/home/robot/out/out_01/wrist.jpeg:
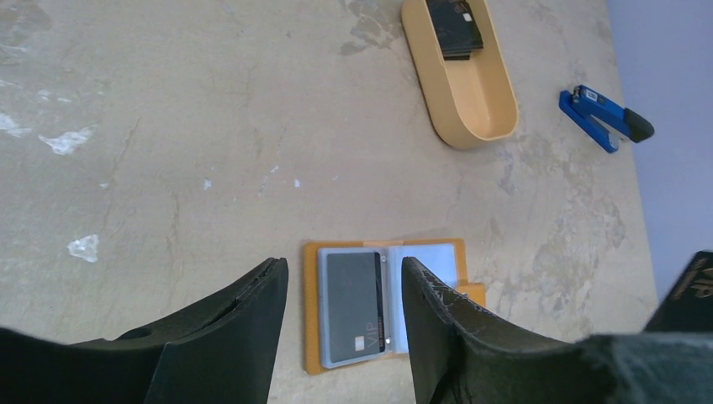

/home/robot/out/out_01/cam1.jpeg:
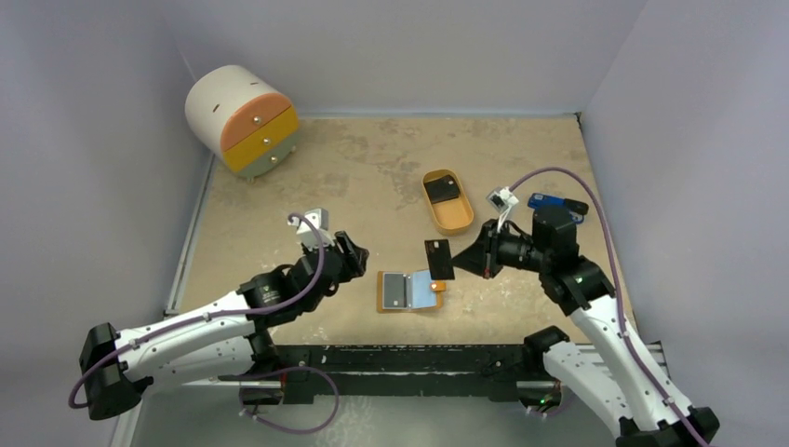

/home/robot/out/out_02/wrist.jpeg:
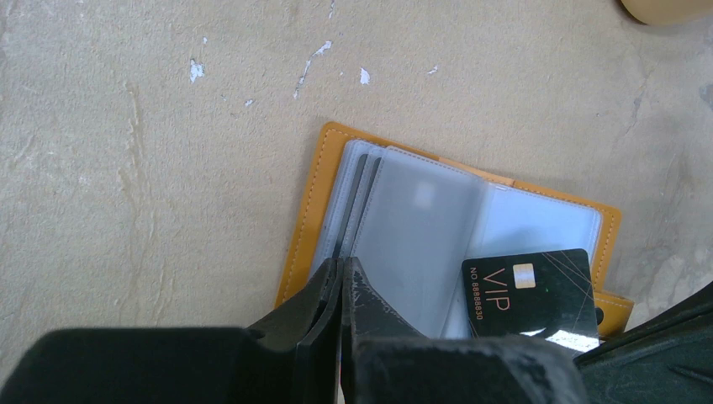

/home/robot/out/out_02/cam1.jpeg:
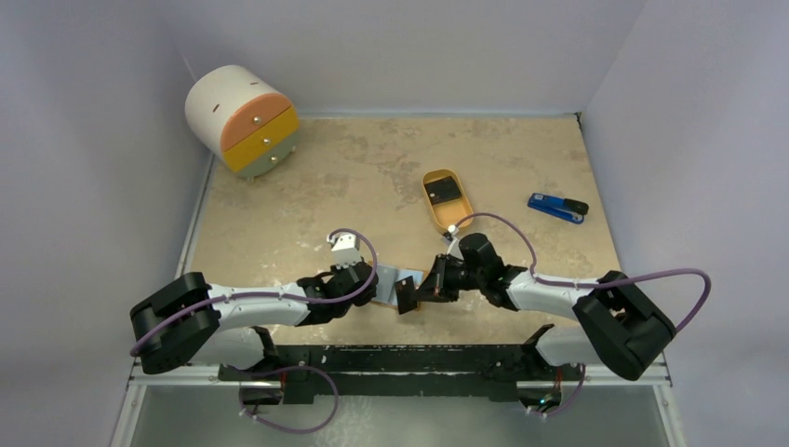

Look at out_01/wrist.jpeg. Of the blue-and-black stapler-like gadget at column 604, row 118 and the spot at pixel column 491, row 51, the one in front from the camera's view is the spot at pixel column 491, row 51.
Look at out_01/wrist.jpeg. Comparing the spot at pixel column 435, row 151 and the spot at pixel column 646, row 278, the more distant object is the spot at pixel column 646, row 278.
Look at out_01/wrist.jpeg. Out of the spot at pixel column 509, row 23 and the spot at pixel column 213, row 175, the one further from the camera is the spot at pixel column 509, row 23.
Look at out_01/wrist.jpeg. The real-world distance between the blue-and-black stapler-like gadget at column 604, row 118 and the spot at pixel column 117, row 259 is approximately 61.9cm.
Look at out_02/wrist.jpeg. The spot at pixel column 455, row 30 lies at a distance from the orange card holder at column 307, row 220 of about 12.1cm.
